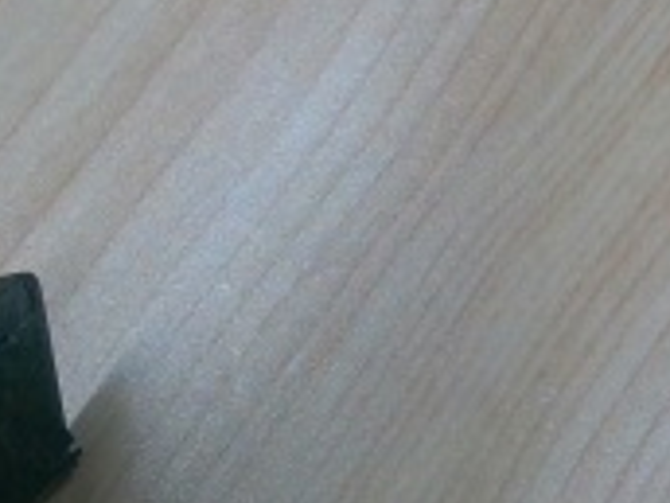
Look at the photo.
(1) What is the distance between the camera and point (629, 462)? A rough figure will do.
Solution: 9 centimeters
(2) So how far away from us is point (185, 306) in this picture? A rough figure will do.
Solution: 10 centimeters
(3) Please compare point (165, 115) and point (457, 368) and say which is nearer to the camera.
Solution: point (457, 368)
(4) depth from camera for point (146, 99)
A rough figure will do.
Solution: 12 centimeters
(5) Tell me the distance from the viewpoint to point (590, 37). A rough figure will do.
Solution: 12 centimeters
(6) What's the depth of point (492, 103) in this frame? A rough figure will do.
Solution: 11 centimeters
